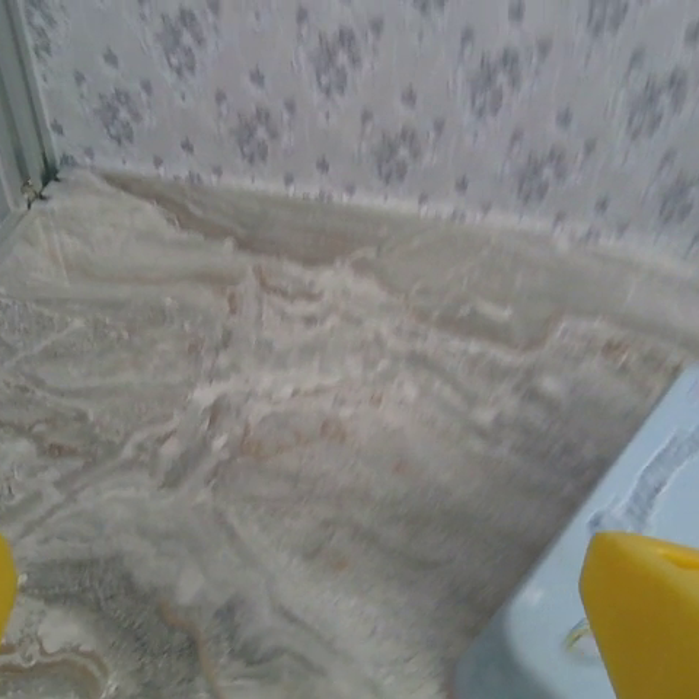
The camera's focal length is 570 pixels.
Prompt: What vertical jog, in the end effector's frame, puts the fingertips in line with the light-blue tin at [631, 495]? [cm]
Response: 6.4 cm down

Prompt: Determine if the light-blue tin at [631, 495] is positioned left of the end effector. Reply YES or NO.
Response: NO

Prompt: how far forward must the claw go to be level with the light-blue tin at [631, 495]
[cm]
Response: 9.2 cm

